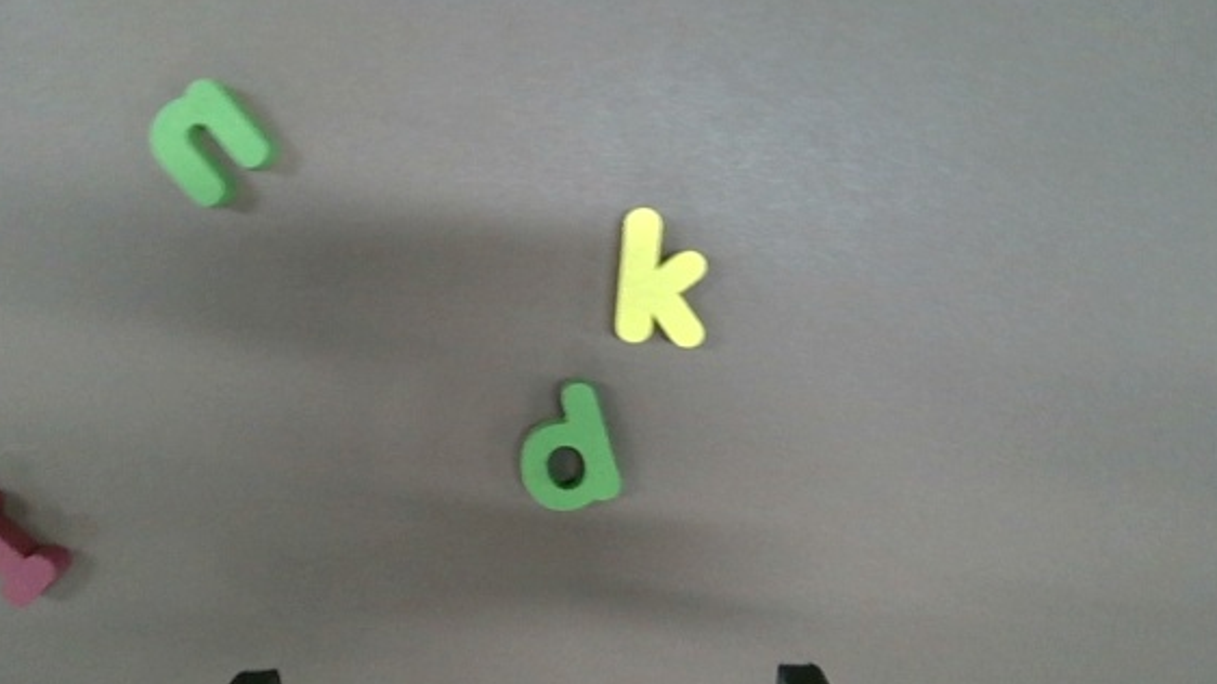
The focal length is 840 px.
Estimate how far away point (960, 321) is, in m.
0.22
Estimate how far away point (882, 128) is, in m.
0.21
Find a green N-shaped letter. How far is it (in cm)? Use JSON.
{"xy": [208, 107], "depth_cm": 19.7}
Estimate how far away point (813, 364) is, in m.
0.22
